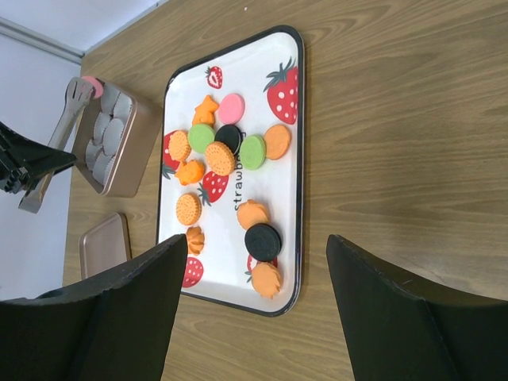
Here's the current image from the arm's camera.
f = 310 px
Prompt: If you cropped rows off the top of the photo one at a time, which of the black cookie seen at [263, 242] or the orange cookie seen at [219, 155] would disappear first?
Response: the orange cookie

Prompt: Viewing this photo on a small screen that starts at the top and scrolls down, which of the pink cookie seen at [232, 107] or the black cookie seen at [263, 242] comes into view first?
Response: the pink cookie

Prompt: Hand placement for shoving the orange cookie seen at [219, 155] away from the gripper: right or left side of it, from the camera's view?
Response: right

